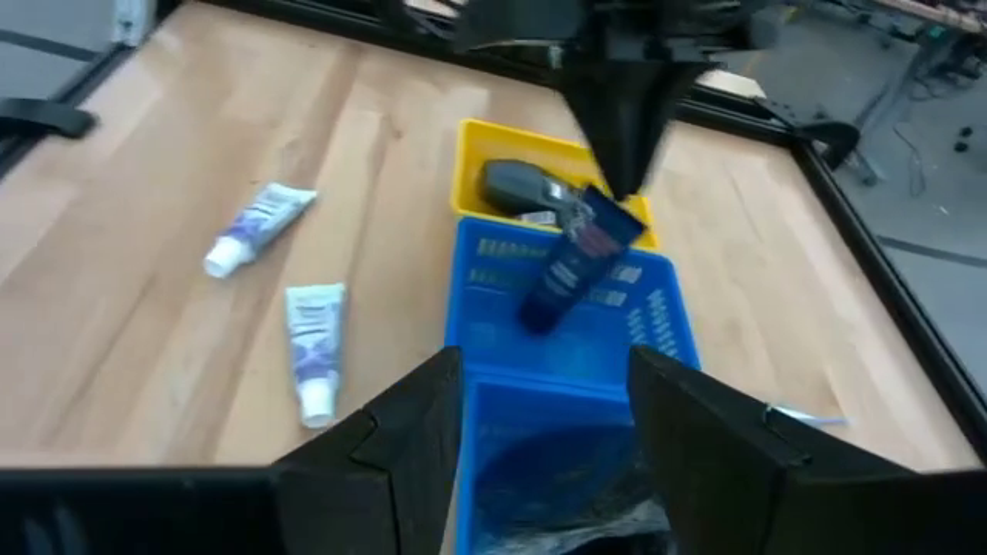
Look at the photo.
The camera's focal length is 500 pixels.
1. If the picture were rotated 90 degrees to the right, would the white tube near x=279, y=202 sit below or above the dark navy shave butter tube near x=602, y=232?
Above.
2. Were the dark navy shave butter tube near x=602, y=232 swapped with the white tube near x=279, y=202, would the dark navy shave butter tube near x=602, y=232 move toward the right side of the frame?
No.
